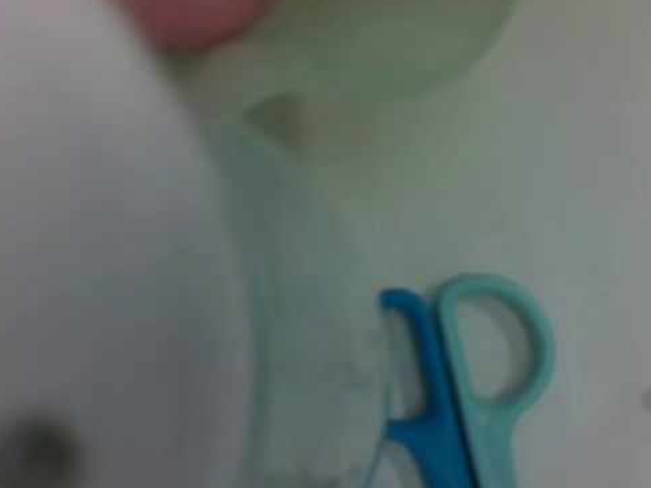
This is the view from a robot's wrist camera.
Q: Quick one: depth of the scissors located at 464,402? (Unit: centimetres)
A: Its depth is about 18.8 centimetres.
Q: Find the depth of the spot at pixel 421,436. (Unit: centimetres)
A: It's 18.8 centimetres away.
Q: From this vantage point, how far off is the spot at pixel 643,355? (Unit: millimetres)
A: 200 millimetres from the camera.
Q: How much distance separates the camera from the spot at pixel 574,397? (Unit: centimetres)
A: It's 19.7 centimetres away.
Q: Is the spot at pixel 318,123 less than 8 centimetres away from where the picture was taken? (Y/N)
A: N
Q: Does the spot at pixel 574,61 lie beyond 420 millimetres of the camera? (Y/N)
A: N
